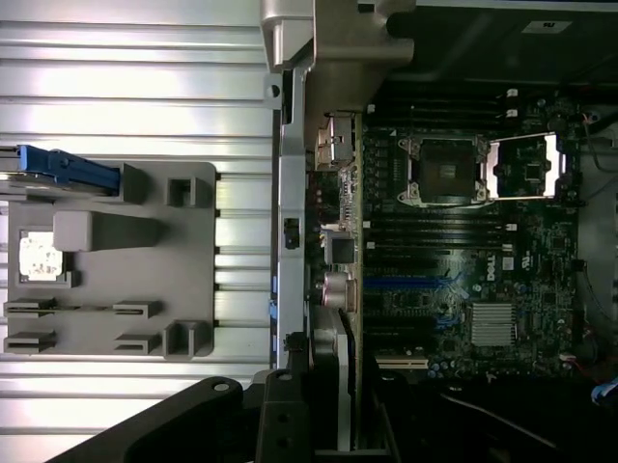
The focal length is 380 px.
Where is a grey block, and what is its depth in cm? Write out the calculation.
Position in the image: (80, 231)
Endpoints: (107, 213), (107, 249)
Apparent size = 249 - 213 = 36 px
Real size ≈ 2.7 cm
Depth = focal length * real size / apparent size = 380 * 2.7 / 36 = 28.5 cm
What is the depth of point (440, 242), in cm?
39.3
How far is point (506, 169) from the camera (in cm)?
39.5
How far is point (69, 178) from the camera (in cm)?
28.9
